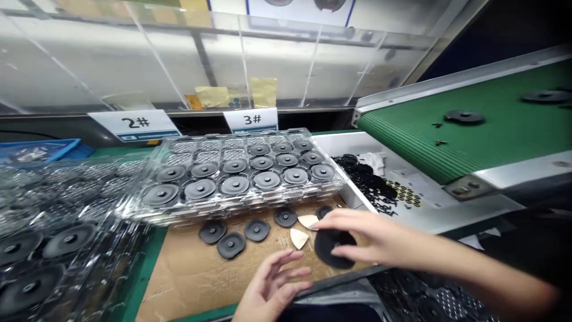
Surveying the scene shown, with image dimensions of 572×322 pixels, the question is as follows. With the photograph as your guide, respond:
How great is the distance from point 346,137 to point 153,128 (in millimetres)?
796

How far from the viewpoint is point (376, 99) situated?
429 millimetres

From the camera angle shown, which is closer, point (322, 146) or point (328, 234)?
point (328, 234)

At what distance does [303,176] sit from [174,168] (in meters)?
0.331

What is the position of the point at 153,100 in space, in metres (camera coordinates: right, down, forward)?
(-0.426, -0.264, 0.452)

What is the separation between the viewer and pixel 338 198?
1.484 ft

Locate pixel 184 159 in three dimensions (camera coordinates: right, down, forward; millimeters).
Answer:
(-288, -5, 399)

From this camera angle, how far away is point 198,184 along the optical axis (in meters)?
0.315

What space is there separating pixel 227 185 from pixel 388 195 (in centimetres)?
51.8

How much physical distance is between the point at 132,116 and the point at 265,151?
0.509 meters

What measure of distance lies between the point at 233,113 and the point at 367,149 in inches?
25.13

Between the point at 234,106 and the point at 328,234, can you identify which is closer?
the point at 328,234

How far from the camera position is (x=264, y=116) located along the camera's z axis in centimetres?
58.8

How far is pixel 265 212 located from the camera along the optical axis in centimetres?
40.4

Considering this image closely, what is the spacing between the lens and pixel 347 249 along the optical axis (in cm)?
17.1

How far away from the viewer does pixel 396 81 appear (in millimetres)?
600

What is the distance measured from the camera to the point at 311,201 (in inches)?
18.00

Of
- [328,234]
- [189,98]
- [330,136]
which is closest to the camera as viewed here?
[328,234]

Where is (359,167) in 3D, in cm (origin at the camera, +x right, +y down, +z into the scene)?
(30.5, 3.6, 55.8)

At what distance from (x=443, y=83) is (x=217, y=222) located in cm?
86.3

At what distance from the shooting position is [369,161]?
1.946ft

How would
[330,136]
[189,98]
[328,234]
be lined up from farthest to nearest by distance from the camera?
[330,136], [189,98], [328,234]

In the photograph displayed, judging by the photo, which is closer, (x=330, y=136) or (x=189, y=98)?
(x=189, y=98)
